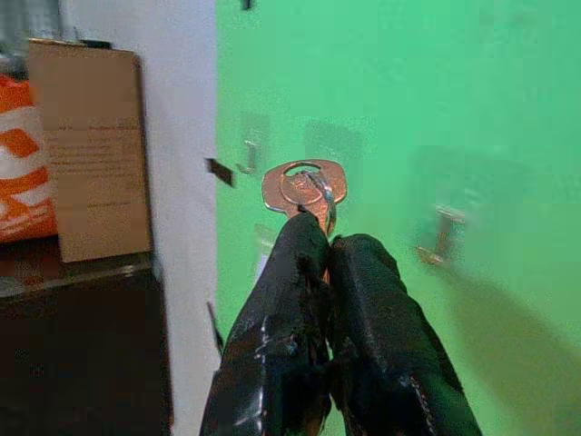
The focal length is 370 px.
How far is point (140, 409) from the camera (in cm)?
82.7
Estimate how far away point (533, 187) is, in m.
0.13
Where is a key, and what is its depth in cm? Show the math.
Pixel: (305, 188)
Edge pixels: (268, 171), (341, 201)
Apparent span = √((341 - 268)² + (201 - 171)²) = 79 px
Actual span ≈ 2.7 cm
Depth = focal length × actual span / apparent span = 370 × 2.7 / 79 = 12.6 cm
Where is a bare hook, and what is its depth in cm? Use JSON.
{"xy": [442, 239], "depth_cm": 16.6}
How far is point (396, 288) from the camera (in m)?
0.07
